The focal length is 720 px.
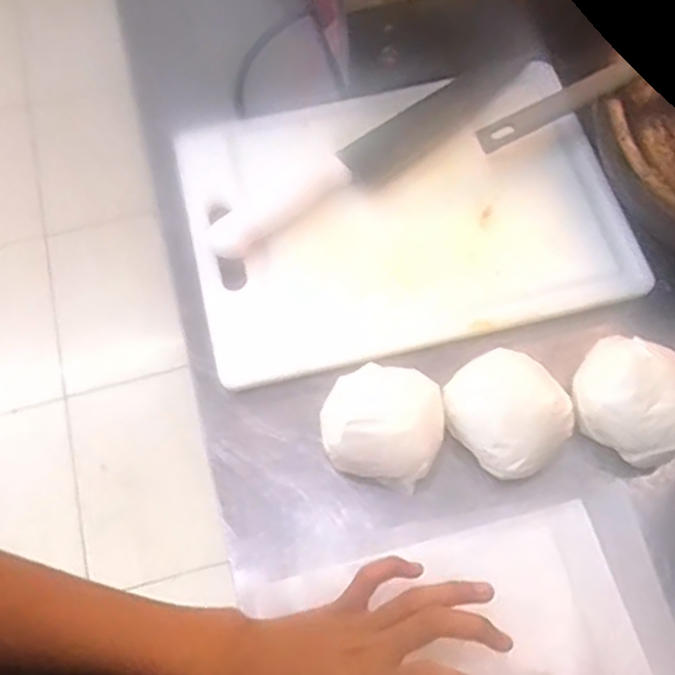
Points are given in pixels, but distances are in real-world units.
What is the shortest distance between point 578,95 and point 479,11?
19.6 cm

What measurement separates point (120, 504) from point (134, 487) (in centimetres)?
3.9

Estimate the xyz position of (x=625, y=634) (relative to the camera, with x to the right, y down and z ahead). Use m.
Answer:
(0.185, 0.191, 0.465)

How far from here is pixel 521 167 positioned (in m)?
0.611

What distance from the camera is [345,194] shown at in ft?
1.956

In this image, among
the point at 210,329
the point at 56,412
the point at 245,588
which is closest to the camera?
the point at 245,588

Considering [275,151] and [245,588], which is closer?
[245,588]

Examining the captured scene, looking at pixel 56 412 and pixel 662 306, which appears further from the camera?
pixel 56 412

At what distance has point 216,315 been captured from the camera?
0.558 meters

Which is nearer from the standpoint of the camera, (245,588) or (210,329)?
(245,588)

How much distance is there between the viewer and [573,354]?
1.843ft

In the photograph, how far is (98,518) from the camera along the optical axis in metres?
1.308

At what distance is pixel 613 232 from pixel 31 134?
1.380 meters

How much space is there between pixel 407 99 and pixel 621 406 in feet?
1.051

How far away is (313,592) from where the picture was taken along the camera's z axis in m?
0.484

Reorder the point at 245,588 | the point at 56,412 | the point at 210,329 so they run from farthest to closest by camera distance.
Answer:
the point at 56,412
the point at 210,329
the point at 245,588

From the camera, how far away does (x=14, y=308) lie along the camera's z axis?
143.9 cm

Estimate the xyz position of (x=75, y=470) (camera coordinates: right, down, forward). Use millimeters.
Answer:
(-485, 247, 1336)

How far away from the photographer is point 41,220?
149.4 cm

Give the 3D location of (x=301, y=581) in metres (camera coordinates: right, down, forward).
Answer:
(-0.025, 0.165, 0.488)

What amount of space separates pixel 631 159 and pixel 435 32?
258 millimetres

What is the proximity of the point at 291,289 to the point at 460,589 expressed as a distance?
0.848 feet

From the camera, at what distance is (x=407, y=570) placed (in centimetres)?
43.5
